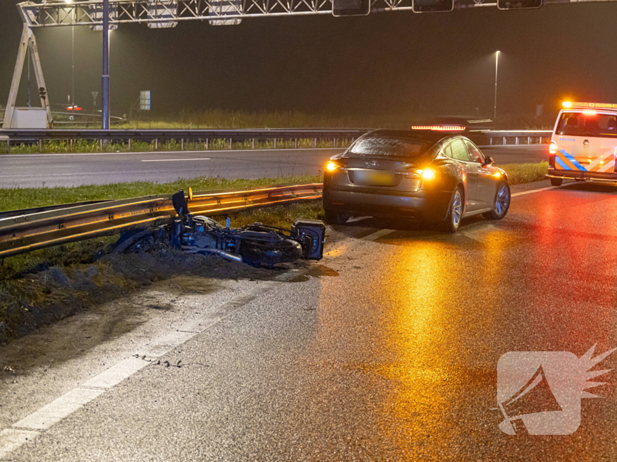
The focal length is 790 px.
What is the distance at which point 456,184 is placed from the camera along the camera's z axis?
37.4 feet

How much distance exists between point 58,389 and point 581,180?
17.8 meters

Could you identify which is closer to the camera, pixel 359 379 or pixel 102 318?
pixel 359 379

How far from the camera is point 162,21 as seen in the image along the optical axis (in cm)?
3638

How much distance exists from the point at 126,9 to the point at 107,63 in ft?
29.1

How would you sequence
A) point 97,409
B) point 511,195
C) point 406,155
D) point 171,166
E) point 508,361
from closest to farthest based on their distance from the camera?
point 97,409 → point 508,361 → point 406,155 → point 511,195 → point 171,166

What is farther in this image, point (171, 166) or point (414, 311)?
point (171, 166)

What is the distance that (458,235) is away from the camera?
11.5 meters

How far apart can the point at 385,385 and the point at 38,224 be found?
3.65m

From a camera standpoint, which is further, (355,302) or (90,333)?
(355,302)

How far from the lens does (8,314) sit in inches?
236

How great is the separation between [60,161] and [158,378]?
19376mm

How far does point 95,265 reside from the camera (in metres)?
7.82

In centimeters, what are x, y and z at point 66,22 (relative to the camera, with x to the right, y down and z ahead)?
(-1096, -943, 3590)

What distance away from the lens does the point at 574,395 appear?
15.6 ft

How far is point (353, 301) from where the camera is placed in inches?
280

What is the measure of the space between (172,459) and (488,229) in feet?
30.4

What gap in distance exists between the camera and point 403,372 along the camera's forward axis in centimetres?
508

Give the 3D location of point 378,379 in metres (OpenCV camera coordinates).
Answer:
(0.44, 0.92, 4.93)

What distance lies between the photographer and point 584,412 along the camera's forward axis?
4443mm

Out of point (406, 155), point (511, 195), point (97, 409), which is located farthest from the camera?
point (511, 195)

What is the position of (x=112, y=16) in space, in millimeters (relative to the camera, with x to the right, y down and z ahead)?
(-9288, -10153, 37558)

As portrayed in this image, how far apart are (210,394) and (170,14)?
34101 millimetres
